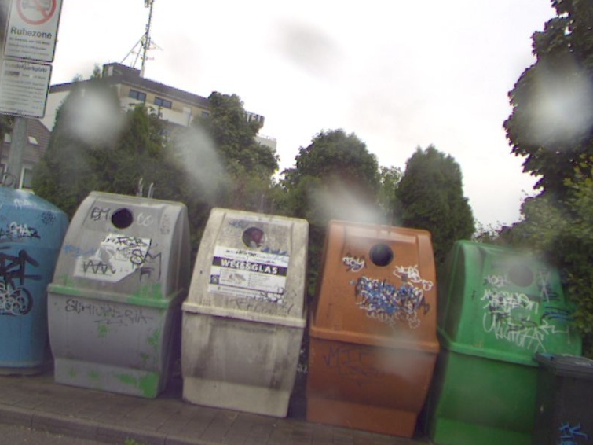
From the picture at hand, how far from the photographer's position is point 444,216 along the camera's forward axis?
8.16 meters

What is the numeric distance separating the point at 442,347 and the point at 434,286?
0.47 metres

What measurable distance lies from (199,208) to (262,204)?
70 centimetres

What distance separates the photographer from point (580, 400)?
19.2 feet

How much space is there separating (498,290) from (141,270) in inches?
113

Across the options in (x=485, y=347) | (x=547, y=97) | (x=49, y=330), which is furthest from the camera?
(x=547, y=97)

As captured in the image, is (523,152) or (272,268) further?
(523,152)

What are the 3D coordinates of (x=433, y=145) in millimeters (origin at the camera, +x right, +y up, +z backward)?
(1427, 774, -8407)

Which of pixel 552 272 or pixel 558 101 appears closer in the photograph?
pixel 552 272

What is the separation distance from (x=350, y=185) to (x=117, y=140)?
42.2 metres

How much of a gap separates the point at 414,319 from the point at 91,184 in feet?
13.2

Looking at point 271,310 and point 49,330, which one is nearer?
point 271,310

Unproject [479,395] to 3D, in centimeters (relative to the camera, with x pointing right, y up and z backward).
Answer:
(143, -131, -626)

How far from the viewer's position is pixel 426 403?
6.37 m

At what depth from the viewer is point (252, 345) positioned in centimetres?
636

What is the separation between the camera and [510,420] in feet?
20.7

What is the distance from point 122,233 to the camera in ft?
21.1

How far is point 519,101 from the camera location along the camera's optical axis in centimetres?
1196

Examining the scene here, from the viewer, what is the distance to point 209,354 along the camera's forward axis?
6.39 m

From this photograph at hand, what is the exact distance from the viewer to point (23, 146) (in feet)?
195

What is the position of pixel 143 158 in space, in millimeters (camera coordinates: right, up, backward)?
(-1713, 682, -8538)

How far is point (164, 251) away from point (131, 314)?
57cm

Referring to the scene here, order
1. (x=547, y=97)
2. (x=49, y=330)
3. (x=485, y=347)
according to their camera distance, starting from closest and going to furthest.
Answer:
(x=485, y=347)
(x=49, y=330)
(x=547, y=97)
